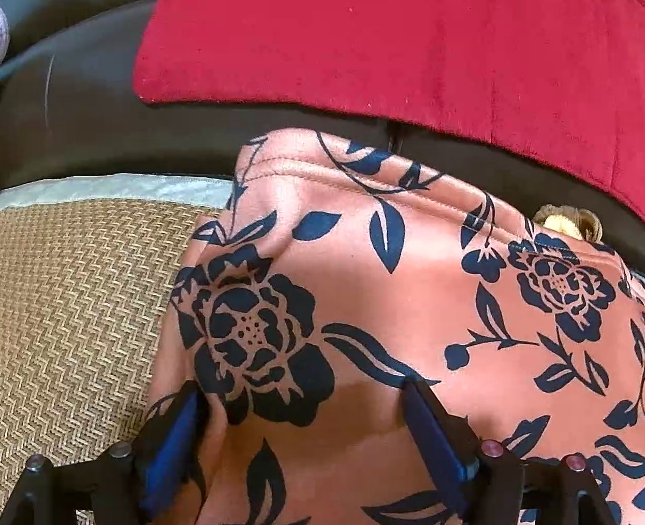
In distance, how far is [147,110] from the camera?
0.244 metres

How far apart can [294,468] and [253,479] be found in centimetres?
1.6

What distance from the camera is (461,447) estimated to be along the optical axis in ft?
0.232

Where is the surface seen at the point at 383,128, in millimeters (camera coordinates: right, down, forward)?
(55, -121, 265)

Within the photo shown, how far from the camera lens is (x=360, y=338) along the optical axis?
129 millimetres

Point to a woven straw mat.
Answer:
[35,318]

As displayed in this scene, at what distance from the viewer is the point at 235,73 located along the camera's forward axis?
23.1cm

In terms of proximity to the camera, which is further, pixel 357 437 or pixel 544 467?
pixel 357 437

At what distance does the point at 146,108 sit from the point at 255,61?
0.112 metres

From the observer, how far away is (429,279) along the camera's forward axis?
150 millimetres

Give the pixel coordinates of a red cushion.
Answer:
(435,32)

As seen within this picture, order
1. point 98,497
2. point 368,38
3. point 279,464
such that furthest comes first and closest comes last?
point 368,38, point 279,464, point 98,497

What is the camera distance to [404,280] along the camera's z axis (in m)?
0.147

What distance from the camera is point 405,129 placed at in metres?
0.265

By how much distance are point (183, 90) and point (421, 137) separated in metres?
0.217

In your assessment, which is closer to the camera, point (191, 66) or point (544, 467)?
point (544, 467)

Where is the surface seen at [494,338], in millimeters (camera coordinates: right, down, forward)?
(85, 35, 137)

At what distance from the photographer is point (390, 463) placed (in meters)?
0.100

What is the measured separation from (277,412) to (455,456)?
0.225 ft
